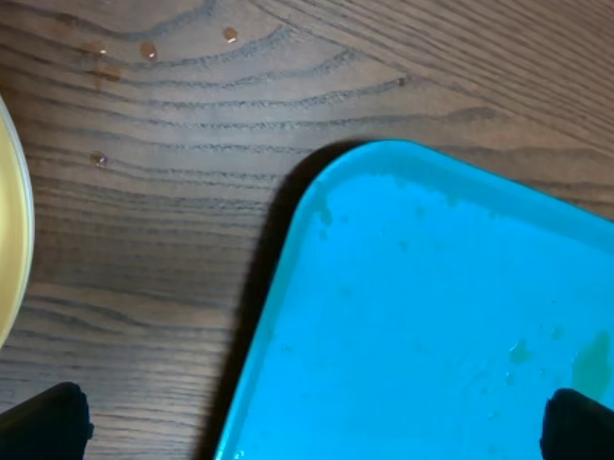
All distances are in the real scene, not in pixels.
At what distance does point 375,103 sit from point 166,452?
0.19 metres

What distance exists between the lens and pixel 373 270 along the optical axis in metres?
0.23

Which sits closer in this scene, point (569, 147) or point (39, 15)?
point (39, 15)

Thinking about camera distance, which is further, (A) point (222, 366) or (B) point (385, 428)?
(B) point (385, 428)

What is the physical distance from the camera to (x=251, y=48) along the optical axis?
0.635 feet

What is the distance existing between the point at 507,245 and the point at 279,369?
142 mm

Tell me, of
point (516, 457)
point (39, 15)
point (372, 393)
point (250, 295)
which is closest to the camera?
point (39, 15)

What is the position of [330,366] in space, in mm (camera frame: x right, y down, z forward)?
(12, 68, 233)

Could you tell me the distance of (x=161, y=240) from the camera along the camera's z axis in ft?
0.64

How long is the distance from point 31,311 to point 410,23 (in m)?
0.20

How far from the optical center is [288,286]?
8.50 inches

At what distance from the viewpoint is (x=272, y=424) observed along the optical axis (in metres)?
0.23

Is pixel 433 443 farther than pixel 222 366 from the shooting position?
Yes

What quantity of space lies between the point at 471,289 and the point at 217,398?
0.475 ft

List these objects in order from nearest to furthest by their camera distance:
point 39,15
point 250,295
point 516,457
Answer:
point 39,15, point 250,295, point 516,457

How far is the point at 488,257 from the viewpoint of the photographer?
0.840 feet

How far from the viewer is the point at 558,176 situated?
26.7 centimetres

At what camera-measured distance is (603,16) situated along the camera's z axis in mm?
257

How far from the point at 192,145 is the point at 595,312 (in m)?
0.27

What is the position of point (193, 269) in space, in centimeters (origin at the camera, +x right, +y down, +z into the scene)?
(-4.8, 1.7, 20.2)

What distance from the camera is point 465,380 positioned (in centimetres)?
26.7

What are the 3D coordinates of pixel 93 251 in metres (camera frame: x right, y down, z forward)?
(-0.084, 0.009, 0.186)

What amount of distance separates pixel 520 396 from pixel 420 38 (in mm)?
220
